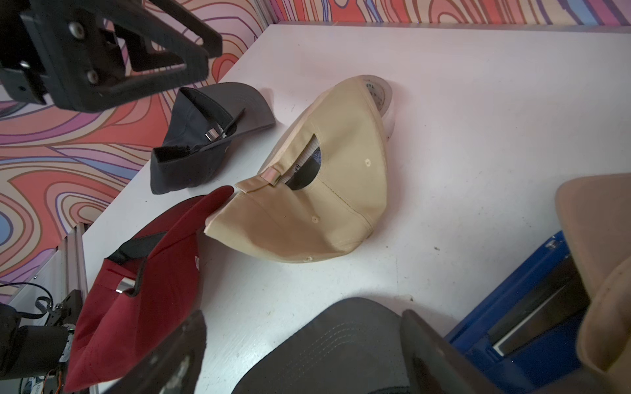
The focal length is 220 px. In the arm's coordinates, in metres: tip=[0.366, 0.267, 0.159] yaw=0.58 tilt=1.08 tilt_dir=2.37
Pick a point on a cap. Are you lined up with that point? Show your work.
Cap: at (141, 297)
Going straight down, the gripper lands at: (360, 336)
Error right in the picture ≈ -0.170 m
Error up in the picture ≈ 0.024 m
Picture right, in the arm's axes = (cos(yaw), sin(yaw)) = (cos(0.58), sin(0.58)) = (0.836, 0.548)
Picture up, in the arm's axes = (-sin(yaw), cos(yaw)) = (-0.548, 0.836)
Move = error right × picture right + error up × picture up = -0.170 × (0.836, 0.548) + 0.024 × (-0.548, 0.836) = (-0.155, -0.073) m
Target = tip + move = (0.366, 0.267) + (-0.155, -0.073) = (0.211, 0.194) m
Distance to move = √((-0.155)² + (-0.073)²) = 0.171 m
Lined up (within 0.02 m)? 0.171 ≥ 0.02, so no
